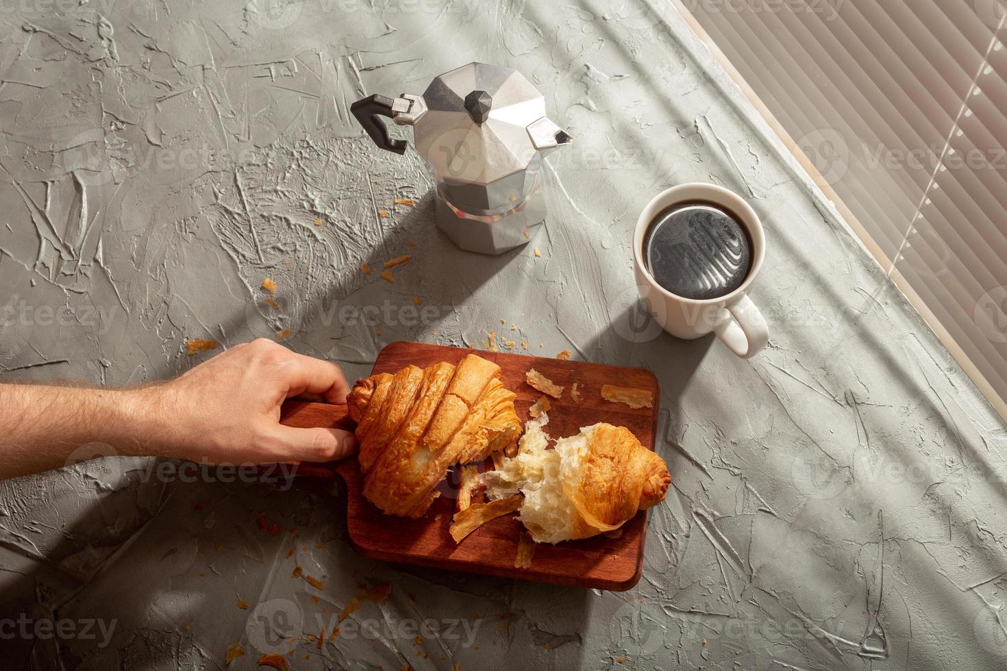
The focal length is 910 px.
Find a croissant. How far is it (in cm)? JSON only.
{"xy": [580, 481], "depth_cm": 49.5}
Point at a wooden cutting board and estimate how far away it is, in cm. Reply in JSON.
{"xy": [499, 532], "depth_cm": 51.9}
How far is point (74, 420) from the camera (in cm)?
51.0
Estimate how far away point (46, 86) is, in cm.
66.7
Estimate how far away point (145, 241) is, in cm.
63.0
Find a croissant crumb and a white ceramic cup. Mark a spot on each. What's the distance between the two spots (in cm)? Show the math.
Croissant crumb: pixel (481, 515), depth ≈ 51.8 cm
White ceramic cup: pixel (705, 311), depth ≈ 52.1 cm
Gap across the image ≈ 17.3 cm
Depth gap = 52.1 - 51.8 = 0.3 cm
Straight-line distance = √(gap across the image² + depth gap²) = √(17.3² + 0.3²) = 17.3 cm
